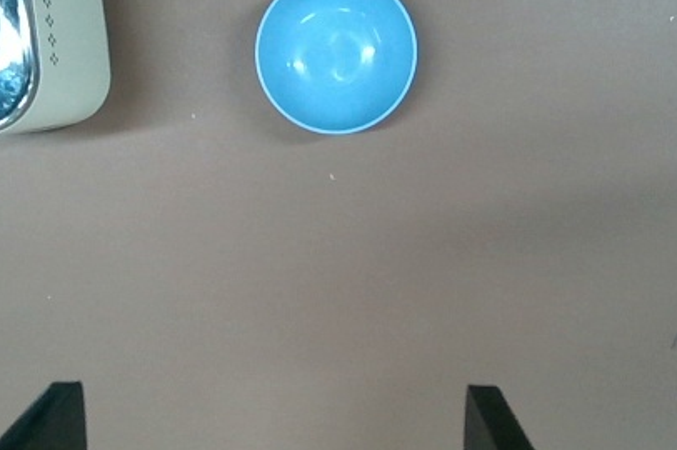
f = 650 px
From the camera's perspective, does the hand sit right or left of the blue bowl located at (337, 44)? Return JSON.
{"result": "left"}
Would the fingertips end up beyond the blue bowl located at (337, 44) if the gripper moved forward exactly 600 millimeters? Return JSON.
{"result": true}
